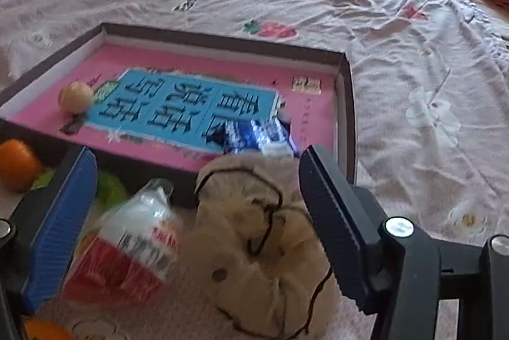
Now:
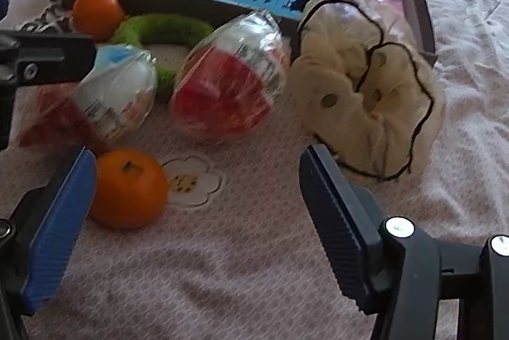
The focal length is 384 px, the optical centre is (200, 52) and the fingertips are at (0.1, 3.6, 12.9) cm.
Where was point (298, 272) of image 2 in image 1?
out of view
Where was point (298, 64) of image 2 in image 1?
[190, 237]
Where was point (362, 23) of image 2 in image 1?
[259, 187]
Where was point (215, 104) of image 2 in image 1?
[103, 290]
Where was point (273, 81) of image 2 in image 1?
[160, 262]
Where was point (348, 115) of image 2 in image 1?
[242, 282]
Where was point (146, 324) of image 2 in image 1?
out of view
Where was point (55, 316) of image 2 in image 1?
out of view
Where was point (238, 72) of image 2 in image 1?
[120, 263]
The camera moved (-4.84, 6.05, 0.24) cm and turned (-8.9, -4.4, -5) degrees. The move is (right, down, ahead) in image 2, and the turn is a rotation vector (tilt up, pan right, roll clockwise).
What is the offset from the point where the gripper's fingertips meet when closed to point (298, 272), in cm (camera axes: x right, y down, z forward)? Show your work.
Match in image 1: out of view, so can't triangulate
Estimated depth ≈ 13.8 cm
Right of the camera ≈ 4.1 cm
Down from the camera ≈ 9.2 cm
From the fingertips = (right, down, depth) - fingertips = (4.1, 9.2, 13.8) - (0.1, 3.6, 12.9) = (4.0, 5.6, 0.9) cm
Between the fingers? no
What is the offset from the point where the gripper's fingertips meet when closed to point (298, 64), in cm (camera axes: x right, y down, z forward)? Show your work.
Match in image 1: (190, 237)
Lens distortion: too large to triangulate
Estimated depth ≈ 19.5 cm
Right of the camera = (x - centre x) * depth / focal length = (298 - 200) * 19.5 / 384 = 5.0 cm
Down from the camera = (y - centre y) * depth / focal length = (64 - 52) * 19.5 / 384 = 0.6 cm
From the fingertips = (right, down, depth) - fingertips = (5.0, 0.6, 19.5) - (0.1, 3.6, 12.9) = (4.9, -3.0, 6.6) cm
Between the fingers? no
